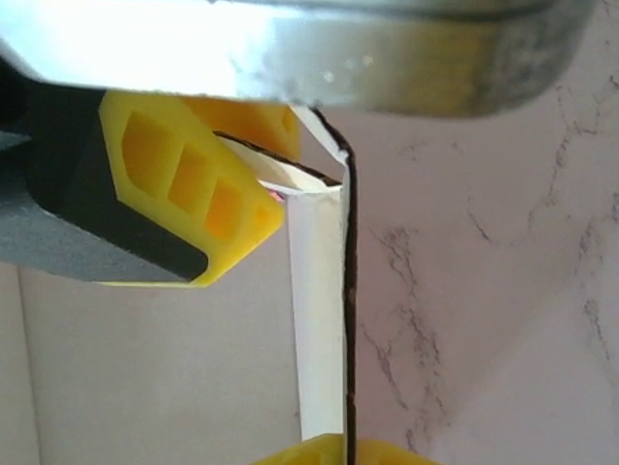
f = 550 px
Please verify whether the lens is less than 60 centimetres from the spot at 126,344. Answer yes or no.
yes
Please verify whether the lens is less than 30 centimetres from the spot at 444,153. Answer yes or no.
yes
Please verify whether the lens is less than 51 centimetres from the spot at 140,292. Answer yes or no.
yes
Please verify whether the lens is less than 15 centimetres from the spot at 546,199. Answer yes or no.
no
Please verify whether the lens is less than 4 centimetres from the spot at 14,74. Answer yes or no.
no
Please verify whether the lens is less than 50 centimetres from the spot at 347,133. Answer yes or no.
yes
